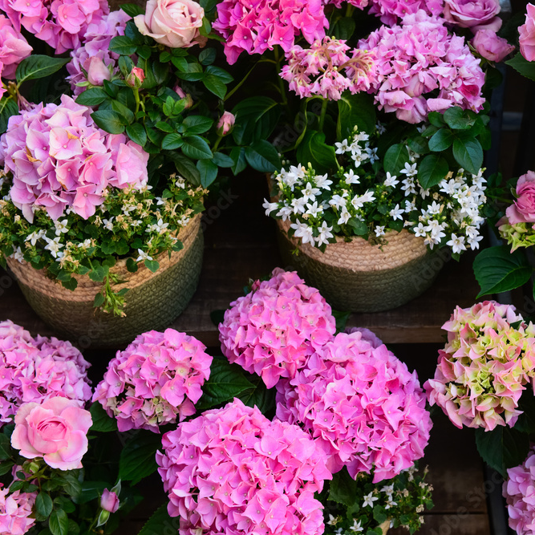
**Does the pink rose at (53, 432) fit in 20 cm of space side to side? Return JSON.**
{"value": true}

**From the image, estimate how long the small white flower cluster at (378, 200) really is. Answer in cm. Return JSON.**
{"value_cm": 24.2}

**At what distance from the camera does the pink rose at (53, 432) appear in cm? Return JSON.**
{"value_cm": 104.8}

